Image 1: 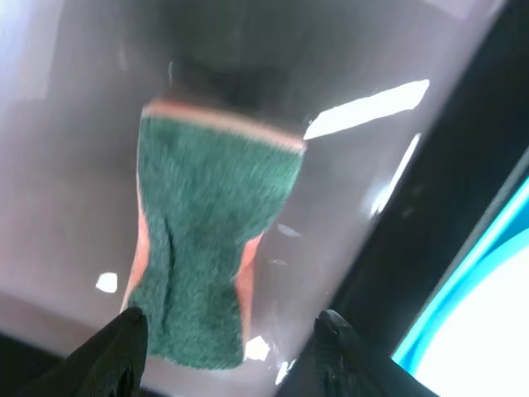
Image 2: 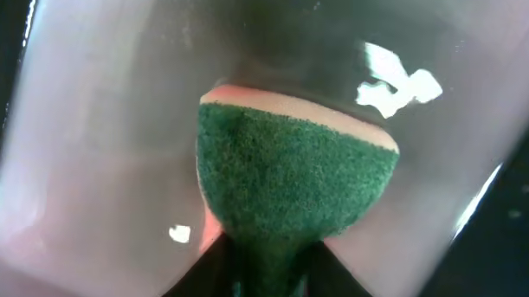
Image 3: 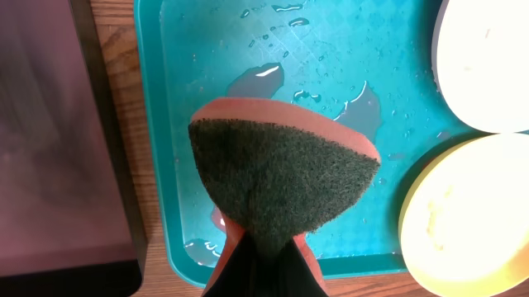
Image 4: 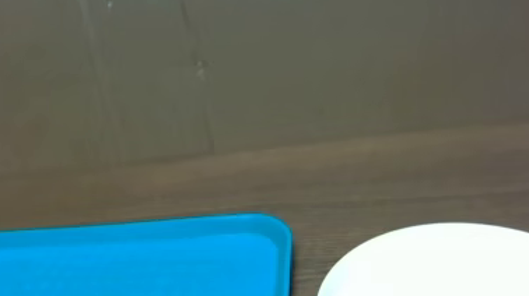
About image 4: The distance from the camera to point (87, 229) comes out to 48.0 cm.
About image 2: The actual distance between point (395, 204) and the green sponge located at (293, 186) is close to 5.0 cm.
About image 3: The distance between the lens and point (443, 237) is 29.4 cm.
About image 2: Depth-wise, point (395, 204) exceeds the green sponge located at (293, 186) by 2.9 cm.
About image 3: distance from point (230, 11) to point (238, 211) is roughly 17.8 cm
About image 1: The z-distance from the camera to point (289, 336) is 16.3 cm.
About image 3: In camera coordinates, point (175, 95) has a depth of 22.2 cm.
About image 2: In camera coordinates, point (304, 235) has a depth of 7.6 cm.
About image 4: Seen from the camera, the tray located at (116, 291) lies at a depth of 39.2 cm.
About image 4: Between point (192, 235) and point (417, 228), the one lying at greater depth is point (192, 235).
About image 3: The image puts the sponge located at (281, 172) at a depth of 7.5 cm.
